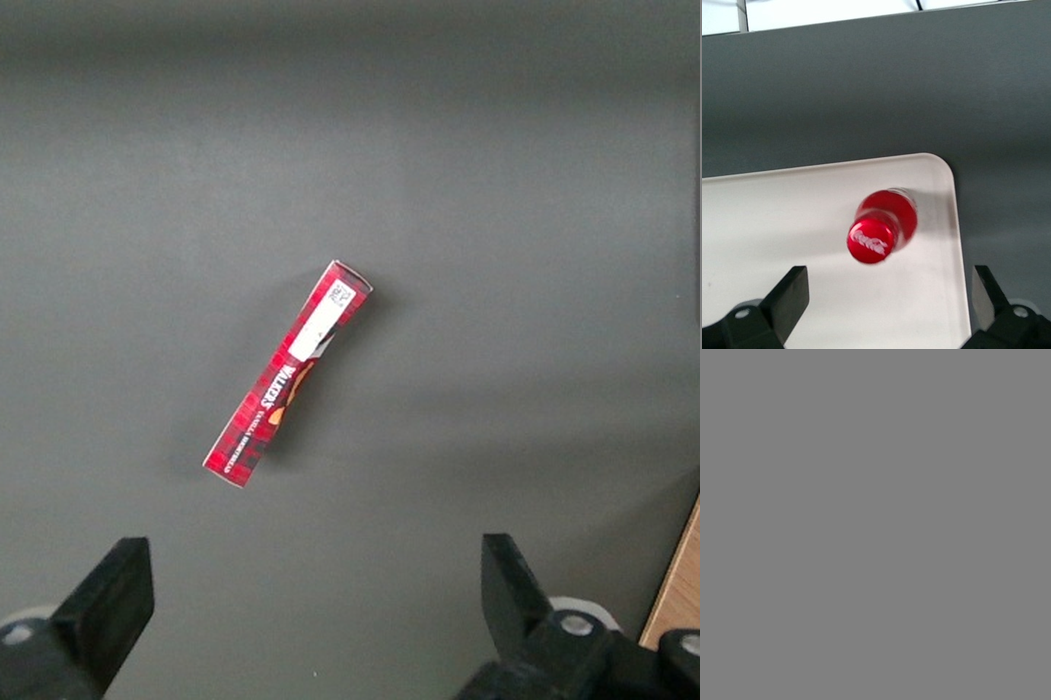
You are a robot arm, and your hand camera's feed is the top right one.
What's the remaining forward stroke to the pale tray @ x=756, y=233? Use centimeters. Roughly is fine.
The pale tray @ x=756, y=233 is 18 cm ahead.

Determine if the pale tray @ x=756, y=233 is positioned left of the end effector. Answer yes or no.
yes

